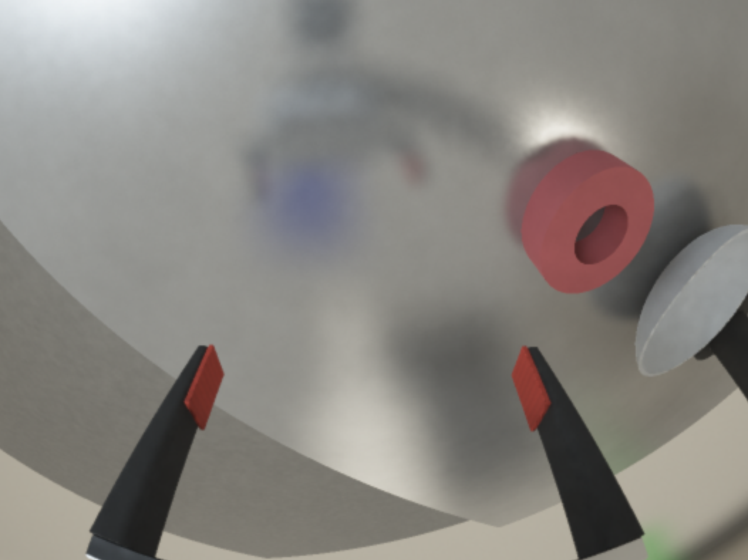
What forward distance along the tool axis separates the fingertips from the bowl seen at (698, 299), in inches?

roughly 4 inches

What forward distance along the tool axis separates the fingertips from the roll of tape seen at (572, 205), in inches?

roughly 2 inches

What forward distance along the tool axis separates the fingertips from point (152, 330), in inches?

roughly 2 inches

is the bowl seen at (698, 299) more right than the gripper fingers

yes

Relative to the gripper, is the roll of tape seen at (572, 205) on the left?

no

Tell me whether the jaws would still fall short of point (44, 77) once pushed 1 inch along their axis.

yes

